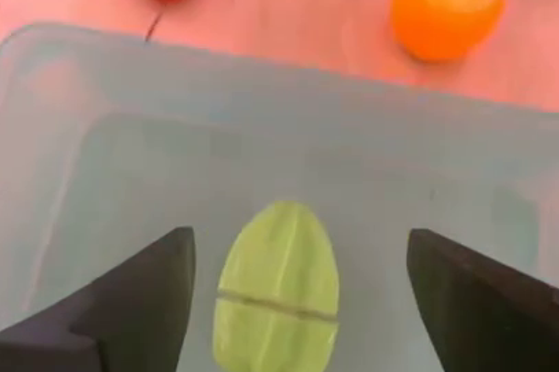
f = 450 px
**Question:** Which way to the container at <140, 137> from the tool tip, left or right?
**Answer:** left

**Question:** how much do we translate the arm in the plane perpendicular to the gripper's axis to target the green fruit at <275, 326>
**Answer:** 0.1 cm left / 5.7 cm down

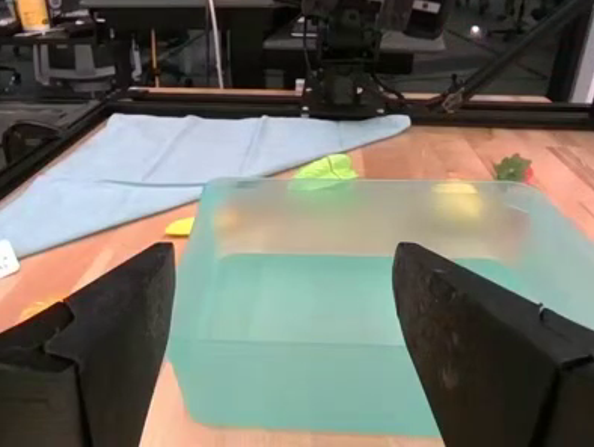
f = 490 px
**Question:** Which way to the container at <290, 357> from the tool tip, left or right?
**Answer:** right

